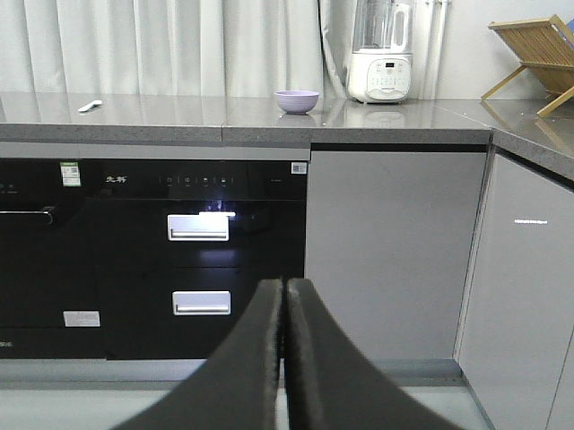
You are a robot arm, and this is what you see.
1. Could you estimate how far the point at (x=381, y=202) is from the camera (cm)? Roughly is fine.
117
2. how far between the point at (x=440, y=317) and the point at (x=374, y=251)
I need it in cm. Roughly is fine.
31
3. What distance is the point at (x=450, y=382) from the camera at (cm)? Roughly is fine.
142
